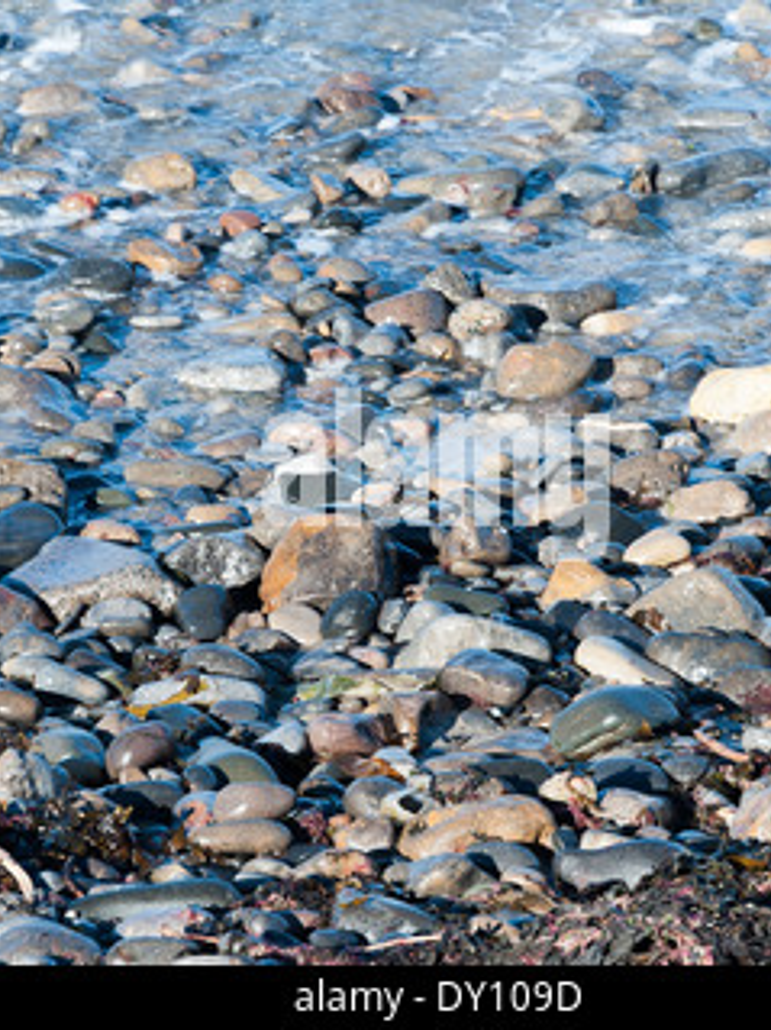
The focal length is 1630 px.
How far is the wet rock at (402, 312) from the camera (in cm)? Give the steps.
Edges: (367, 319), (449, 303)
Physical size ≈ 36.2 cm
Size in pixels = √((449 - 367)² + (319 - 303)²) = 84 px
Depth = focal length · physical size / size in pixels = 1630 · 36.2 / 84 = 702.5 cm
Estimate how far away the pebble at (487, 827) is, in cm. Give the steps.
Edges: (400, 838), (556, 823)
Physical size ≈ 36.2 cm
Size in pixels = √((556 - 400)² + (838 - 823)²) = 157 px
Depth = focal length · physical size / size in pixels = 1630 · 36.2 / 157 = 375.8 cm
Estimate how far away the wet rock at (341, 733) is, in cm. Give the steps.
Edges: (306, 736), (386, 736)
Physical size ≈ 20.9 cm
Size in pixels = 386 - 306 = 80 px
Depth = focal length · physical size / size in pixels = 1630 · 20.9 / 80 = 425.8 cm
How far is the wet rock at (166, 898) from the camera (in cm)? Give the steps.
Edges: (70, 910), (238, 890)
Physical size ≈ 35.9 cm
Size in pixels = √((238 - 70)² + (910 - 890)²) = 169 px
Depth = focal length · physical size / size in pixels = 1630 · 35.9 / 169 = 346.3 cm
